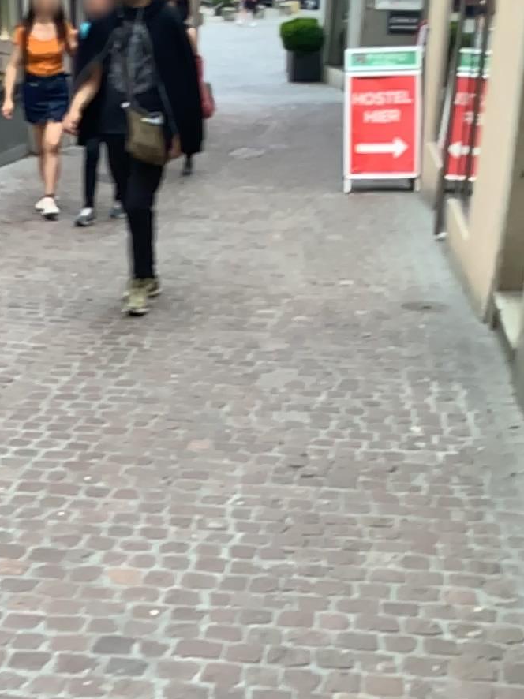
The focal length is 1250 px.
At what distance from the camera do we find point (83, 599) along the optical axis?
10.7 ft

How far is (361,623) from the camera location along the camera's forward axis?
317 cm

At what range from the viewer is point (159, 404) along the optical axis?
4950mm

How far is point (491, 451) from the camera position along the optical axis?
4500 millimetres

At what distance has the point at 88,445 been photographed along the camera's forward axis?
4459mm

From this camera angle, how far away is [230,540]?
367 cm
